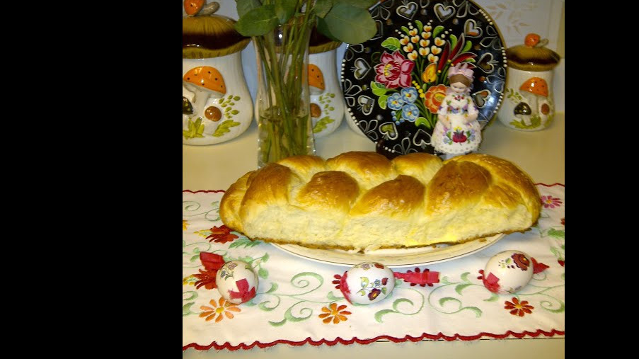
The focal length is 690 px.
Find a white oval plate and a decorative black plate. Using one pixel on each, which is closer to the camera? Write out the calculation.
White oval plate: pixel (392, 255), depth ≈ 81.9 cm
Decorative black plate: pixel (424, 74), depth ≈ 112.6 cm
Depths: 81.9 < 112.6
Closer to the camera: white oval plate
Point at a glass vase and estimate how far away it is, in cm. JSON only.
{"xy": [284, 91], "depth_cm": 95.6}
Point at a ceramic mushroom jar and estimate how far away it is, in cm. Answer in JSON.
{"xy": [212, 76], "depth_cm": 110.5}
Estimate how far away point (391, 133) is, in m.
1.12
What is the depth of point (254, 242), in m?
0.86
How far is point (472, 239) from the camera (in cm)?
82.7
